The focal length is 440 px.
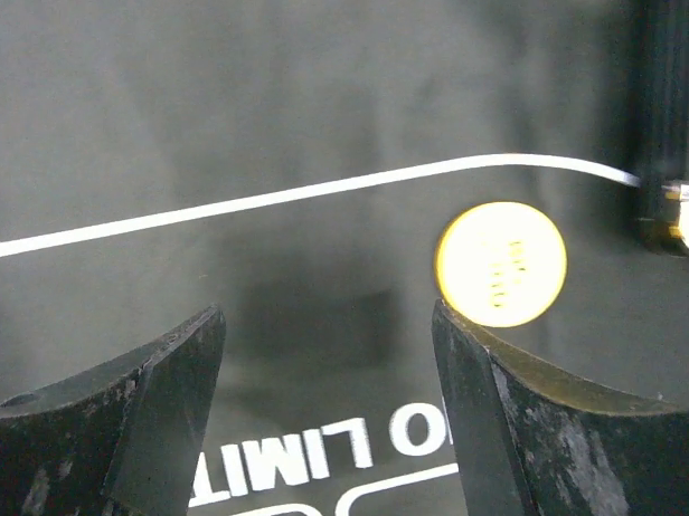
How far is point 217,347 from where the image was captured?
0.468 feet

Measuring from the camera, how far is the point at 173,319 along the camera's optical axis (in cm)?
17.0

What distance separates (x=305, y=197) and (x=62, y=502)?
0.410 ft

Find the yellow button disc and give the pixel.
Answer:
(501, 264)

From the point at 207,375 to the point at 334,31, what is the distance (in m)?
0.13

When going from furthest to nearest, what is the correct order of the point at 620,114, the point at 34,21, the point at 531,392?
the point at 620,114 → the point at 34,21 → the point at 531,392

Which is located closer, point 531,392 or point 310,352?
point 531,392

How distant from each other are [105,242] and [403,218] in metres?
0.12

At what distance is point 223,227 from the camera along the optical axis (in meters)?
0.17

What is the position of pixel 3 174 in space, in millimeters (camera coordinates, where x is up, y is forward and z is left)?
(31, 161, 126)

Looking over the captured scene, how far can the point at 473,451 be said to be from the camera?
105 millimetres

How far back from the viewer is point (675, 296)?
0.621 ft

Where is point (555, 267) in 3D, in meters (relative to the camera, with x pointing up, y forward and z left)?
(-0.004, 0.180, -0.087)

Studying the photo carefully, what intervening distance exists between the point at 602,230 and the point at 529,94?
65 millimetres

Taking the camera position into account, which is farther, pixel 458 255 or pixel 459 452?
pixel 458 255

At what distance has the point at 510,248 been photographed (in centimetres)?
17.8

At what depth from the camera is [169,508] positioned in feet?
0.34

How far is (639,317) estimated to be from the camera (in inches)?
7.42
